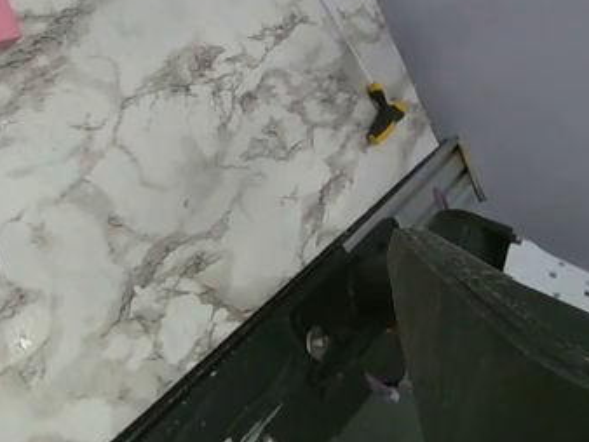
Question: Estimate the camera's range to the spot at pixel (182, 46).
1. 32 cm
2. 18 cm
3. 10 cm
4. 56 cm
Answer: 4.

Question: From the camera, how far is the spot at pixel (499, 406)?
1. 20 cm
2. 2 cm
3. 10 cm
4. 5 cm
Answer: 3.

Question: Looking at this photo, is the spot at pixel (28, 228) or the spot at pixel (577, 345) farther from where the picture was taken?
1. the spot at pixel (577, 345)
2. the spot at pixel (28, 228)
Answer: 2.

